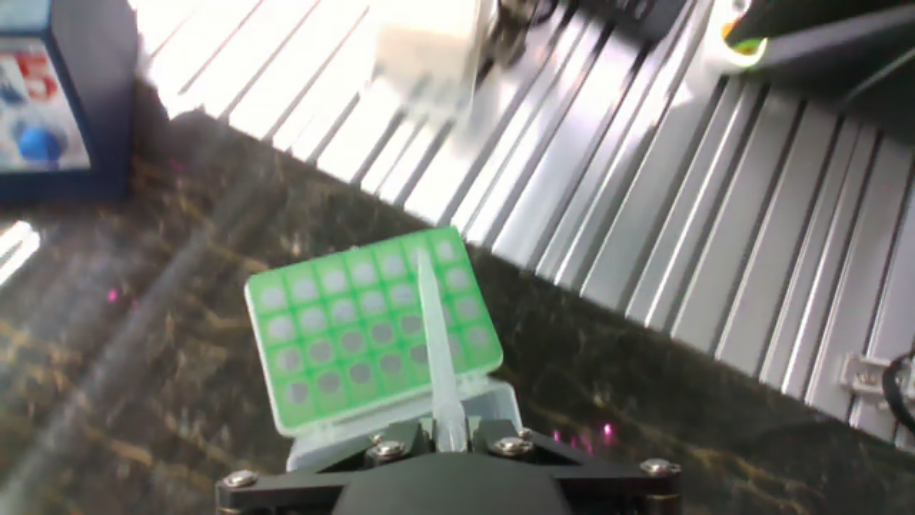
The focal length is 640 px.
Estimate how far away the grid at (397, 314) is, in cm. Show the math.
True span ≈ 12.1 cm
Edge pixels: (261, 358), (478, 289)
Apparent span = sqrt((478 - 261)^2 + (358 - 289)^2) = 228 px
Distance from the camera = focal length * true span / apparent span = 640 * 12.1 / 228 = 34.0 cm
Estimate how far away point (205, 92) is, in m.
0.535
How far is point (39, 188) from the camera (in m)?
0.461
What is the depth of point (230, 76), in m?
0.544
